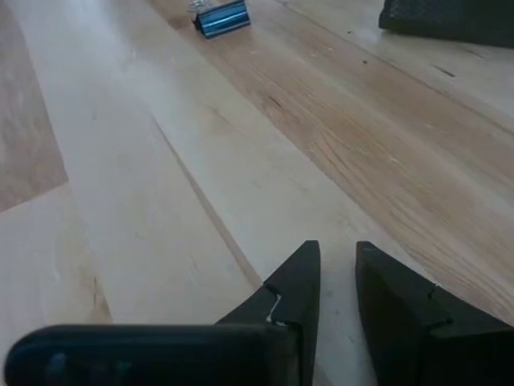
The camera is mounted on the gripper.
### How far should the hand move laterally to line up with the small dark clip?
0.06 m left

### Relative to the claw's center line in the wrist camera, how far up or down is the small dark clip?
0.08 m up

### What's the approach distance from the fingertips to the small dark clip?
0.15 m

